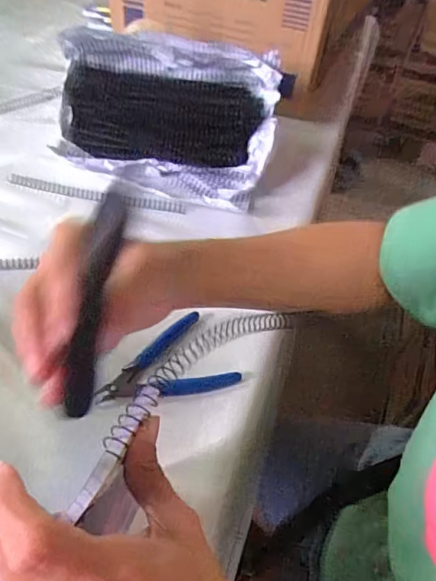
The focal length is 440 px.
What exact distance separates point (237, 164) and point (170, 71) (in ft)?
0.487

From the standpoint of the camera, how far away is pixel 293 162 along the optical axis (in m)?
0.665

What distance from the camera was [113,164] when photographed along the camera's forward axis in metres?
0.545

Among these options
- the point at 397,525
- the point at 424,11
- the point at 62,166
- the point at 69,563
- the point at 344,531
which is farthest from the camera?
the point at 424,11

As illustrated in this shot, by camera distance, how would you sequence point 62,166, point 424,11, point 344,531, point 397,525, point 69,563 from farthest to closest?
point 424,11 → point 62,166 → point 344,531 → point 397,525 → point 69,563

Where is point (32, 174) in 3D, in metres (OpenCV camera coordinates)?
(-0.236, -0.140, 0.554)

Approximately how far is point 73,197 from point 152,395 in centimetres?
30.0

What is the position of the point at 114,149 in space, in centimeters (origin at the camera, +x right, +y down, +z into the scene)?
(-13.5, -17.3, 57.3)

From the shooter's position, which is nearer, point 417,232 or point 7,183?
point 417,232

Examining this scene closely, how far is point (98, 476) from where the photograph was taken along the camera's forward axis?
181mm

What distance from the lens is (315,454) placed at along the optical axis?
1.606 ft

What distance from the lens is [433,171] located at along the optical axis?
85.41 inches

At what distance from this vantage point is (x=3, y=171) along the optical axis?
561 millimetres

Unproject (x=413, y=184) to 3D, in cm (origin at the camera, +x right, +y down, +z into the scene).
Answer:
(89.2, -46.3, 219.3)

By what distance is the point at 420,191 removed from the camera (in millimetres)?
2212

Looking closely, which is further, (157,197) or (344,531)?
(157,197)

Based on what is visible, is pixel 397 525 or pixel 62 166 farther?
pixel 62 166

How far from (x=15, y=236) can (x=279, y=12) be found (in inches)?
17.63

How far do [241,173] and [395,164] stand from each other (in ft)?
5.903

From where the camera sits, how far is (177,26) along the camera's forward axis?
687 millimetres

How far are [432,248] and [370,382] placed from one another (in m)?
0.242

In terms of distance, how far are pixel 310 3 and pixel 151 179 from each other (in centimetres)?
31.5

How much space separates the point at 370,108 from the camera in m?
1.904
